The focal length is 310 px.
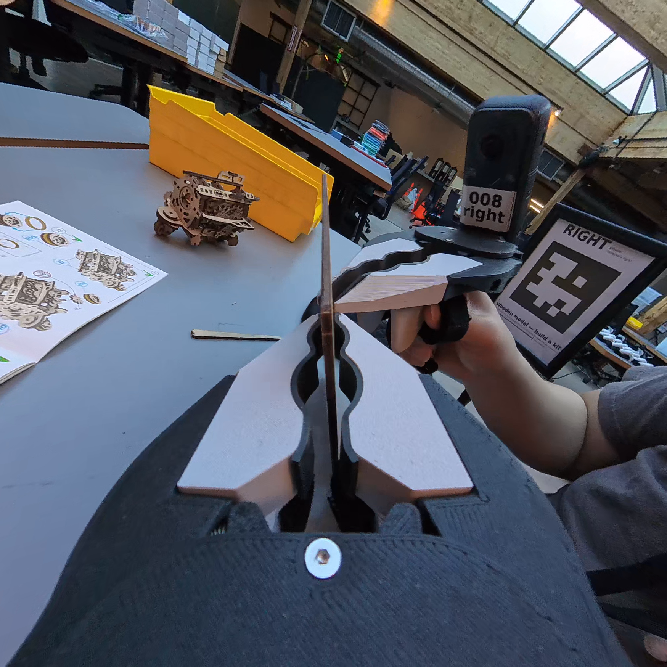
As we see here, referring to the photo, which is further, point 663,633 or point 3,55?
point 3,55

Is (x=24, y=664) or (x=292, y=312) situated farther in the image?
(x=292, y=312)

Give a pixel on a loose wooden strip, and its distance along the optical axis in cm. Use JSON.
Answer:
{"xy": [235, 335], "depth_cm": 29.1}

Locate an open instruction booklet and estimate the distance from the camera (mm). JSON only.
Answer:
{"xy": [45, 279], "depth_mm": 234}

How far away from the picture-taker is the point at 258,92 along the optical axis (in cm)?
413.2

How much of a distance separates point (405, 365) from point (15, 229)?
35.0cm

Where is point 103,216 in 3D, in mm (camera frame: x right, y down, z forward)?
(-249, -126, 338)

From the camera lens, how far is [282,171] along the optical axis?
48.6 cm

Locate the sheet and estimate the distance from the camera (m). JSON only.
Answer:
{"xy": [325, 255], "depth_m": 0.125}

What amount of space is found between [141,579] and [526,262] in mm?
879

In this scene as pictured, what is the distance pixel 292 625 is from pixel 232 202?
0.405 metres

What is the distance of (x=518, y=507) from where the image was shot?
0.196 feet

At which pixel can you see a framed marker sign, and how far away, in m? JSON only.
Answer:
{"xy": [572, 291], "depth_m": 0.664}

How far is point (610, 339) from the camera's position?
215.1 cm

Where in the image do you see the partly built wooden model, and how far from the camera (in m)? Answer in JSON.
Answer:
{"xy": [206, 212], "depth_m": 0.357}

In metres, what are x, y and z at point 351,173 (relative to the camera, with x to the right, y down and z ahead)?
(0.101, -0.871, 1.719)

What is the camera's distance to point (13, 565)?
12.2cm

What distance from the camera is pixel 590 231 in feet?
2.118

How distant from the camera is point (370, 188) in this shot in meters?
1.800

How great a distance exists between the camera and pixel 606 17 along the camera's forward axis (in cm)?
318.5

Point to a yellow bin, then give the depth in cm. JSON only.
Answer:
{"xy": [235, 156], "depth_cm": 48.6}

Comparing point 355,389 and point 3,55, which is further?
point 3,55

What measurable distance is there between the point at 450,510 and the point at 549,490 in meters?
0.423
